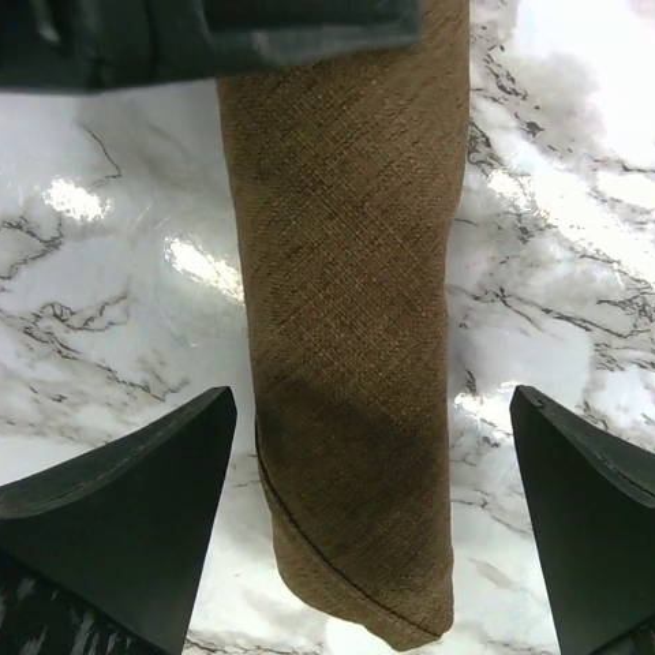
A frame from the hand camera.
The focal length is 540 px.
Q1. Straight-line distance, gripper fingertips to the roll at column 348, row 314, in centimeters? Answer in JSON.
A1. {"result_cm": 3.5}

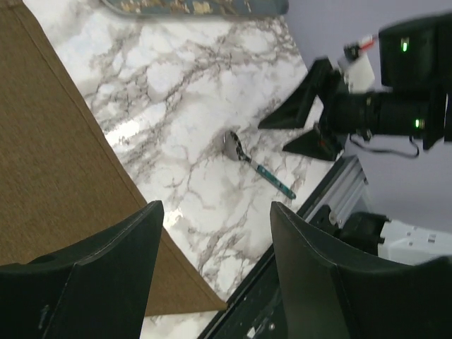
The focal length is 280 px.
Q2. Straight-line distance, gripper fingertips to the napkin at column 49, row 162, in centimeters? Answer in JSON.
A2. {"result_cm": 24.2}

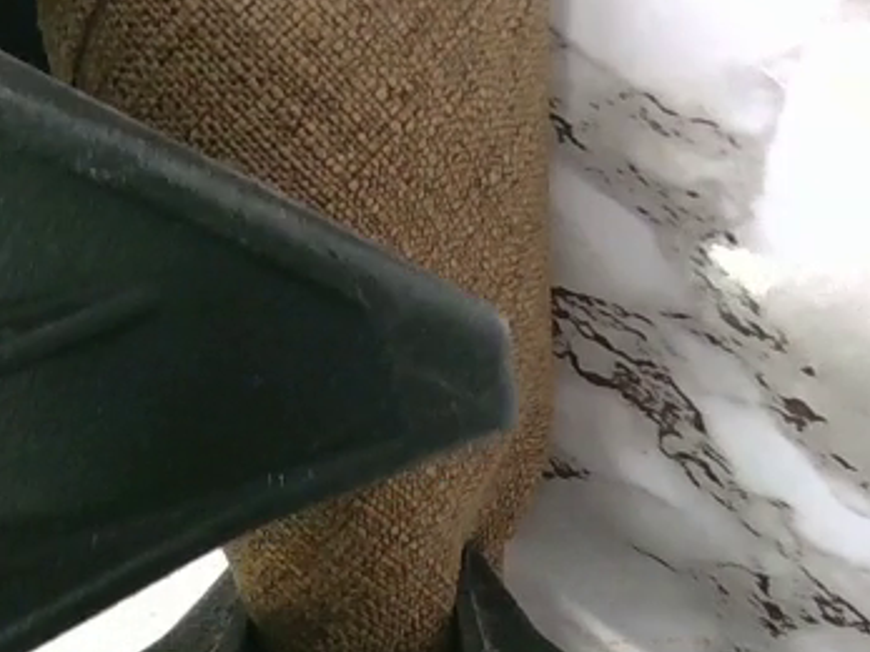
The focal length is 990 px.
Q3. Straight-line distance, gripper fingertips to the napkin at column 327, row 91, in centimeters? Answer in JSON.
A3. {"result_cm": 7.5}

